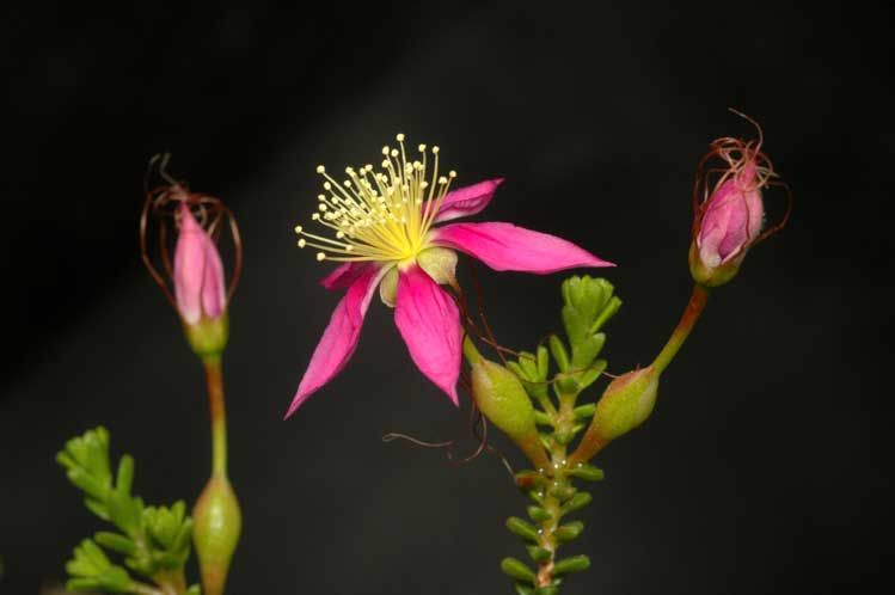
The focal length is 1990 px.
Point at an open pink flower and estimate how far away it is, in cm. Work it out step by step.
Pixel: (414, 258)
Endpoints: (289, 406), (569, 241)
Size in the image = sqrt((569 - 289)^2 + (406 - 241)^2) = 325 px
Real size: about 2.1 cm
Distance from the camera = focal length * real size / size in the image = 1990 * 2.1 / 325 = 12.9 cm
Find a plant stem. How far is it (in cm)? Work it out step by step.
Pixel: (556, 486)
Endpoints: (544, 584), (565, 396)
Size in the image = sqrt((565 - 544)^2 + (584 - 396)^2) = 189 px
Real size: about 1.1 cm
Distance from the camera = focal length * real size / size in the image = 1990 * 1.1 / 189 = 11.6 cm
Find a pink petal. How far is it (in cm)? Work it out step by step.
Pixel: (516, 249)
Endpoints: (433, 232), (614, 265)
Size in the image = sqrt((614 - 433)^2 + (265 - 232)^2) = 184 px
Real size: about 1.1 cm
Distance from the camera = focal length * real size / size in the image = 1990 * 1.1 / 184 = 11.9 cm
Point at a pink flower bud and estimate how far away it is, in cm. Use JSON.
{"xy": [729, 209], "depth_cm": 11.5}
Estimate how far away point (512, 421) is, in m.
0.115
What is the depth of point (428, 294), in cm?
12.2
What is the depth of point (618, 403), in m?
0.116
